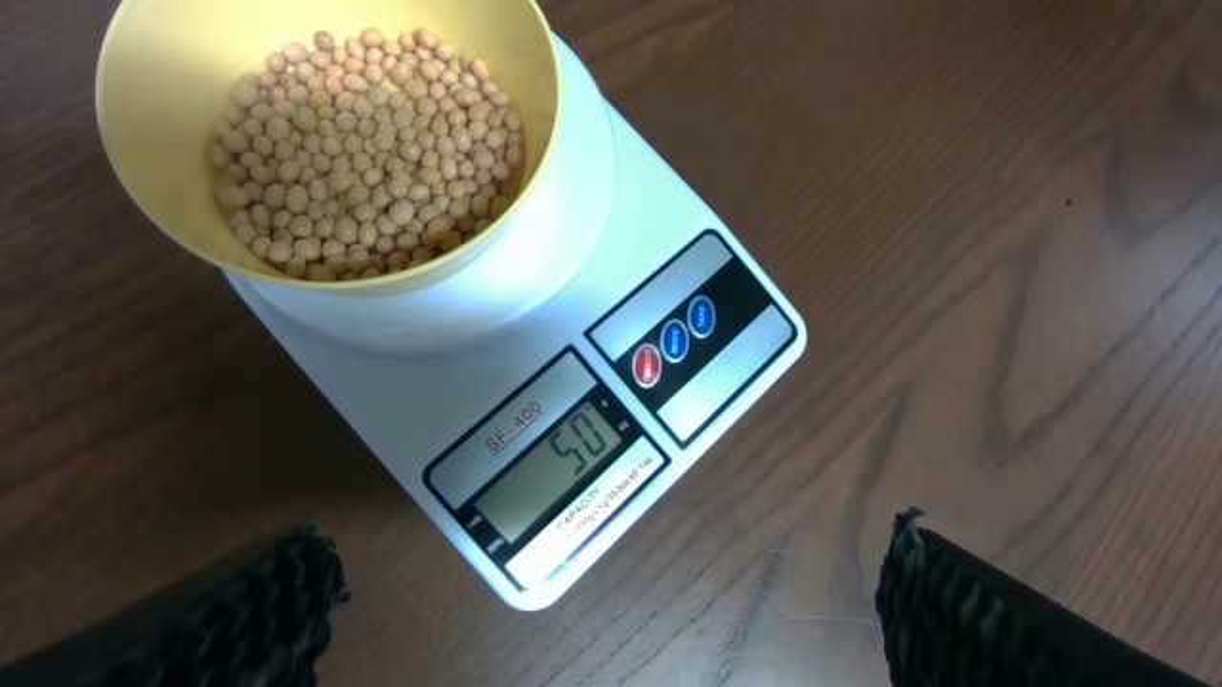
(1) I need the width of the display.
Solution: approximately 0.7 inches
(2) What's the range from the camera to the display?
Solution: approximately 8.5 inches
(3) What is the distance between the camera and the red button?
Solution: approximately 9.0 inches
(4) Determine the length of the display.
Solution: approximately 2.0 inches
